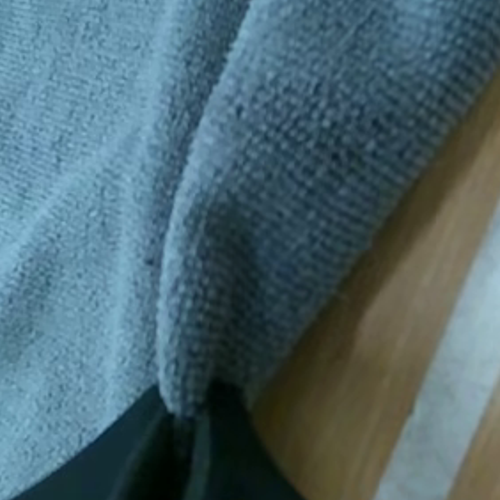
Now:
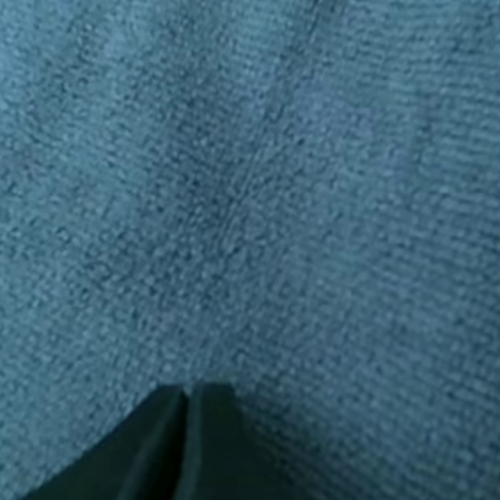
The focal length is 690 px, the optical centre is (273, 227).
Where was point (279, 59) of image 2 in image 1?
out of view
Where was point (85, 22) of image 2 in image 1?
out of view
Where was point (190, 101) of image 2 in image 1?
out of view
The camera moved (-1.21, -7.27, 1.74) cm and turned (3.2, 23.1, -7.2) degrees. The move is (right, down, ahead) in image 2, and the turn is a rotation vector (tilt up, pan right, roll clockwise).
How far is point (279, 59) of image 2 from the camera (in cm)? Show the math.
Match in image 1: out of view, so can't triangulate
Depth by eye ≈ 12.1 cm
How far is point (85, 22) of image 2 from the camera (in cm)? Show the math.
Match in image 1: out of view, so can't triangulate
Depth by eye ≈ 13.2 cm
